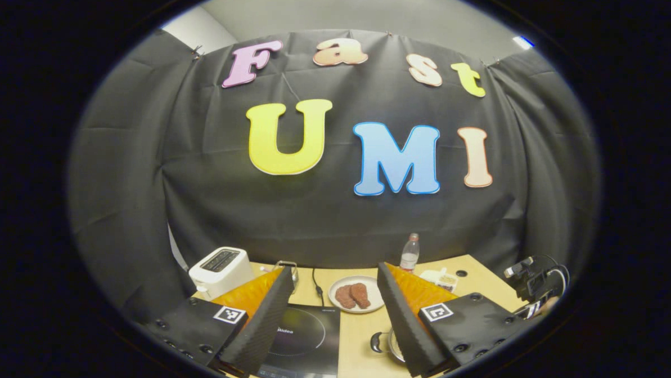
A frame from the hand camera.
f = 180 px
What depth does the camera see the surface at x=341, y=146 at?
approximately 63.2 cm
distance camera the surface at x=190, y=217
approximately 64.6 cm
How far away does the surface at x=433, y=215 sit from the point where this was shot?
approximately 64.6 cm
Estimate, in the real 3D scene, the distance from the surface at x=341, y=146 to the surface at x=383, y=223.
approximately 36.5 cm
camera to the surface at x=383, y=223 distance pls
approximately 66.5 cm
